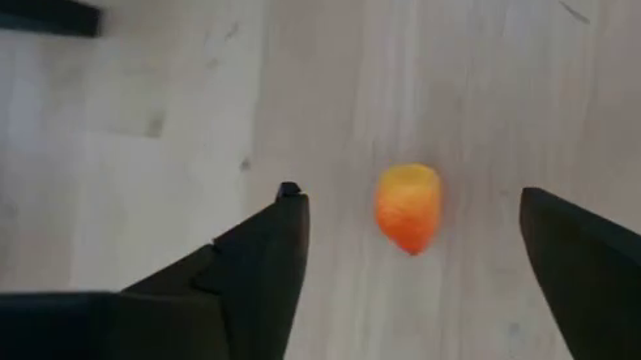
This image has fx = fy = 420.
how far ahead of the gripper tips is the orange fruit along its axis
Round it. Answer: 4 cm
